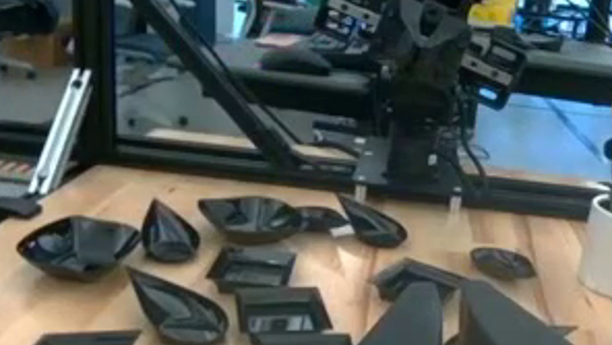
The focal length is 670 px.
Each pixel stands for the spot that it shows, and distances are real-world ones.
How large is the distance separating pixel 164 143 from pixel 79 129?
0.101 metres

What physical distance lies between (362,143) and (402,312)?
85.5 centimetres

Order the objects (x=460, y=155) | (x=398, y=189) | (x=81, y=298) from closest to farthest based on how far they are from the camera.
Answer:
1. (x=81, y=298)
2. (x=398, y=189)
3. (x=460, y=155)

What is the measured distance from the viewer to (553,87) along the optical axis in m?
1.014

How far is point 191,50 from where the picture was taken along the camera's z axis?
0.758 meters

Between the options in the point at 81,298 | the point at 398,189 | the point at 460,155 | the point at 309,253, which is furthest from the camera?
the point at 460,155

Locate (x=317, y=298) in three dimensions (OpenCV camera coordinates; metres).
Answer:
(0.010, 0.093, 0.496)

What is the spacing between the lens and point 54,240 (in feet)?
1.770

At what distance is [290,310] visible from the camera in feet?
1.590

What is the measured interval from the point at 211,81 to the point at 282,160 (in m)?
0.117

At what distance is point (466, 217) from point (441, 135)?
0.121 meters

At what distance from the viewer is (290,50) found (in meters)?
1.169

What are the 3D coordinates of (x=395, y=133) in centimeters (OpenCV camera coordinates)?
(10.4, -4.4, 75.6)

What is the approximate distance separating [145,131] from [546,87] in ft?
1.960

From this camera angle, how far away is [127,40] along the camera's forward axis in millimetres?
812

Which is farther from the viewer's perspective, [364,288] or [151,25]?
[151,25]

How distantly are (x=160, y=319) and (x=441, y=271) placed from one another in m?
0.241

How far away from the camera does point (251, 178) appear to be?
78.2 cm

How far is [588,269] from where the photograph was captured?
0.568 metres

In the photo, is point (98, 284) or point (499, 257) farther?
point (499, 257)

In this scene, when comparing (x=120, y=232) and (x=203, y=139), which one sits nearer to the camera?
(x=120, y=232)

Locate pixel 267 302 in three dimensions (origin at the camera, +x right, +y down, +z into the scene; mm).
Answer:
(-26, 95, 492)

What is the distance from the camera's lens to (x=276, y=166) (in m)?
0.786
